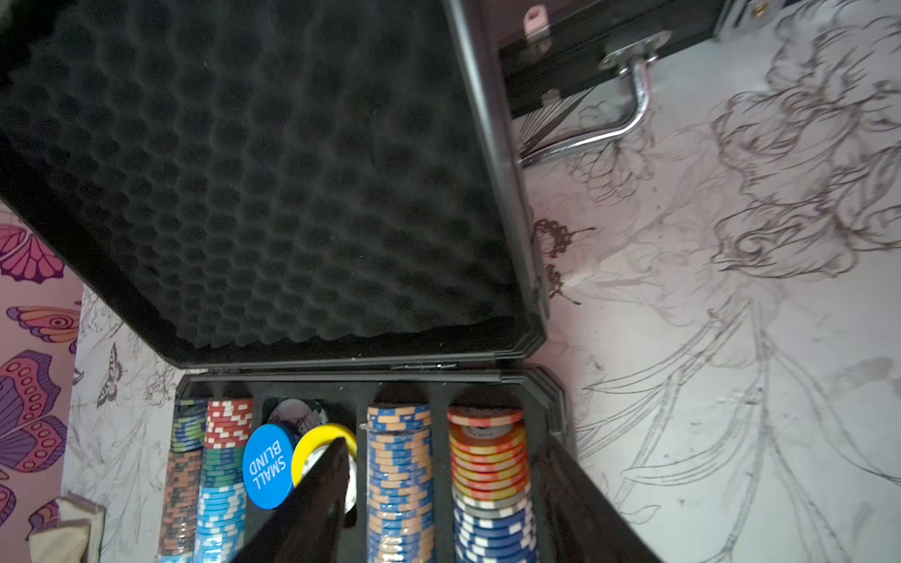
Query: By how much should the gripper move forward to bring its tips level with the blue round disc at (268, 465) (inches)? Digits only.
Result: 3.0
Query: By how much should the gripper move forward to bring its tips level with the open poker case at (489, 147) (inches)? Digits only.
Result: 2.2
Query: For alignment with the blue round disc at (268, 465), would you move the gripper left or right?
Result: left
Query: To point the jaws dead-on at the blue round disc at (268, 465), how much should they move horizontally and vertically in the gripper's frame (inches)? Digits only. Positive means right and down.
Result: (-4.8, 4.7)
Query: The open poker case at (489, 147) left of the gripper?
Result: no
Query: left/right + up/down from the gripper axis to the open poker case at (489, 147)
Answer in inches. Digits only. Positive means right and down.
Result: (0.6, -3.0)
